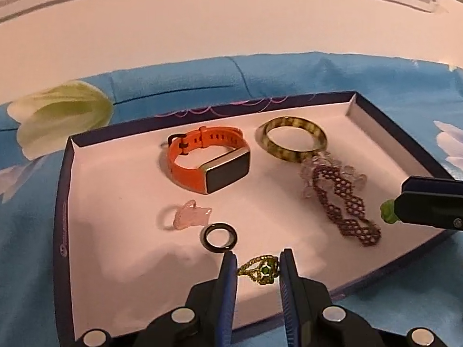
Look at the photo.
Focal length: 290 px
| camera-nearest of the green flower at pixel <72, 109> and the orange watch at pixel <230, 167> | the orange watch |
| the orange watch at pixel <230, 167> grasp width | 6 cm |
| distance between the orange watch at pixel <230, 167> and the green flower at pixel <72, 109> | 19 cm |
